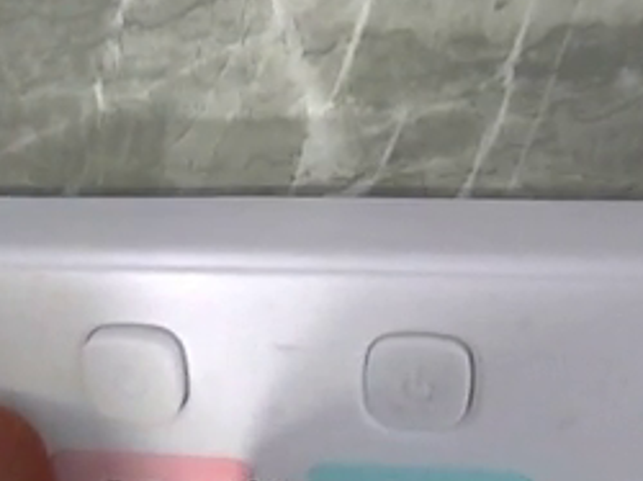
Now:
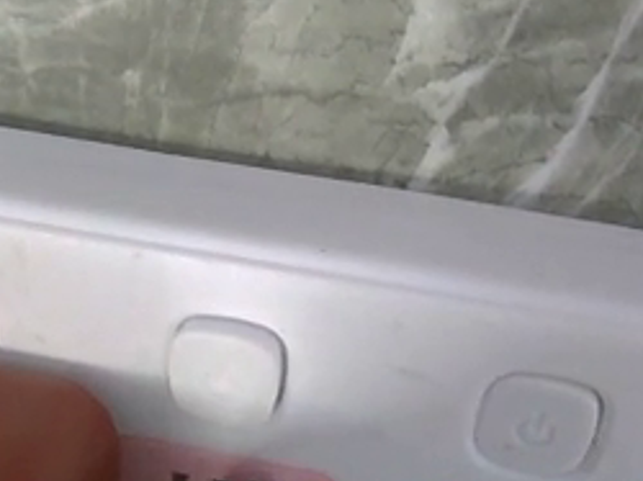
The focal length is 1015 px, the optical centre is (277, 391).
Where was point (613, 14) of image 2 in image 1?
[473, 136]
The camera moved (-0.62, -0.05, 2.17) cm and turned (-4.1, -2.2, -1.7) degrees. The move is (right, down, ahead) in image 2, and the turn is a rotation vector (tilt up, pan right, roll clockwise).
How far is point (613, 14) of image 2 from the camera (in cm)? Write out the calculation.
In image 1: (473, 136)
Lens distortion: small
Without the rotation = (473, 136) rotated by (4.1, 2.2, 1.7) degrees = (527, 61)
Disparity in x = 527 - 613 = -86 px
Pixels from centre = 527 - 277 = 250 px
Depth = (focal length · move right - pixels from centre · move ahead) / disparity = (1015 · (-0.62) - 250 · 2.17) / (-86) = (-629.3 - 542.5) / (-86) = -1171.8 / (-86) = 13.6 cm
